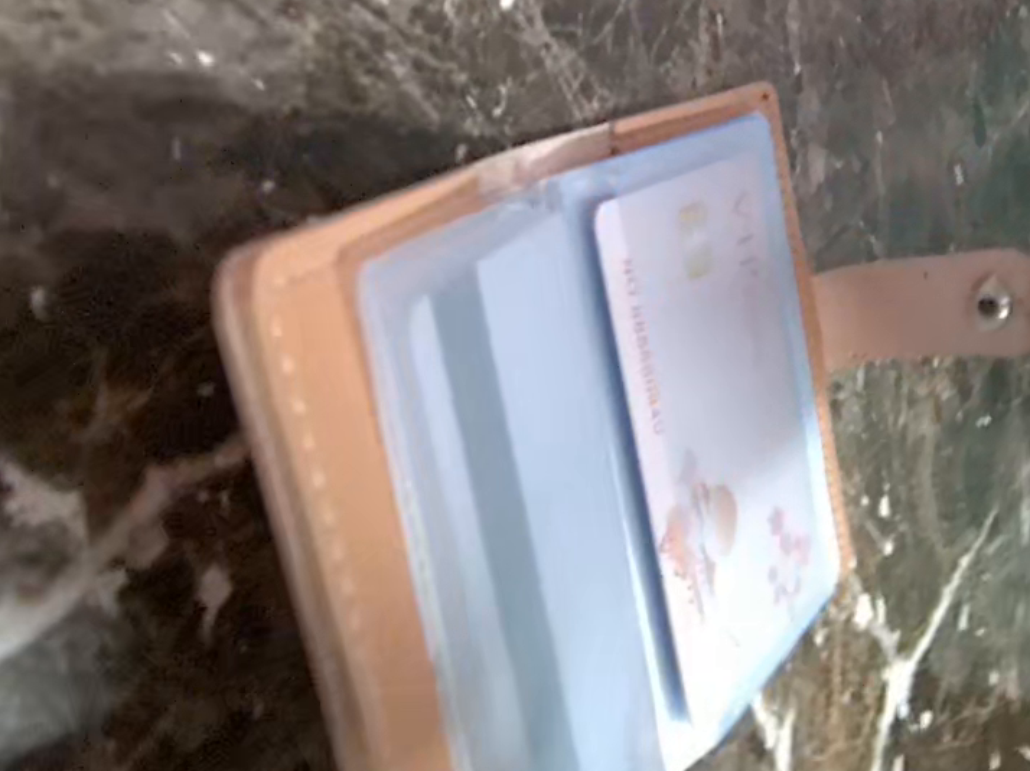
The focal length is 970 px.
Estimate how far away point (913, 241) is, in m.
0.280
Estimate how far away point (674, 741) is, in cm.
16.3
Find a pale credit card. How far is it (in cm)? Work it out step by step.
Location: (691, 239)
Endpoints: (680, 177), (771, 670)
Size in pixels = √((771 - 680)² + (670 - 177)²) = 501 px
Physical size ≈ 8.9 cm
Distance = focal length × physical size / size in pixels = 970 × 8.9 / 501 = 17.2 cm
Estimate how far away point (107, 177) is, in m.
0.098
